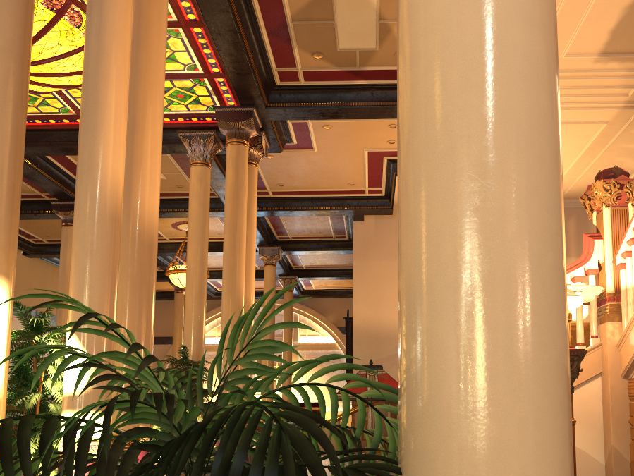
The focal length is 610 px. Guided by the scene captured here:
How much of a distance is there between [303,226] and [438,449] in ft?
54.1

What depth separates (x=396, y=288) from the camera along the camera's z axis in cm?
1542

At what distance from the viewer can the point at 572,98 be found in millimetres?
10602

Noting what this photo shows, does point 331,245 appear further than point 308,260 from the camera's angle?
No

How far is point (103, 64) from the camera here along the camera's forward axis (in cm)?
529

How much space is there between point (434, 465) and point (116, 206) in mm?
4428

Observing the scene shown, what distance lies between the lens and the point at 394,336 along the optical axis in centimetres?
1509

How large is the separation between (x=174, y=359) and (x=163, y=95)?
464 centimetres

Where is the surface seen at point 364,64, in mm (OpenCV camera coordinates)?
(701, -2544, 9622)

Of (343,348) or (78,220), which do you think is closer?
(78,220)

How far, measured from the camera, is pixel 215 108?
10.3 metres

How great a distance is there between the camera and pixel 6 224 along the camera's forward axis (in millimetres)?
5088

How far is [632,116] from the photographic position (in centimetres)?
1113

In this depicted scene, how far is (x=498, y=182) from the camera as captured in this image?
3.82ft

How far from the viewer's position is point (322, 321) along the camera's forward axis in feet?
86.3

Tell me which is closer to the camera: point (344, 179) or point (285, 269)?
point (344, 179)

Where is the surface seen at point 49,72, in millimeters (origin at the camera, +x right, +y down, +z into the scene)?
(-3637, -2179, 9143)

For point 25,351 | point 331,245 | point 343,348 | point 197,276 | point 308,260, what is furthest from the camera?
point 343,348

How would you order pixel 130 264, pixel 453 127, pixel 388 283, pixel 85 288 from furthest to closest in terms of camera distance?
pixel 388 283, pixel 130 264, pixel 85 288, pixel 453 127

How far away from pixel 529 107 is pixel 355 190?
13420 millimetres

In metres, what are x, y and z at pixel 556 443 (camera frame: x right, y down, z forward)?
(0.45, 0.38, 1.06)

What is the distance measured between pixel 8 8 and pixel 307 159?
25.7 feet

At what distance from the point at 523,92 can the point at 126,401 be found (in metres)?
0.94
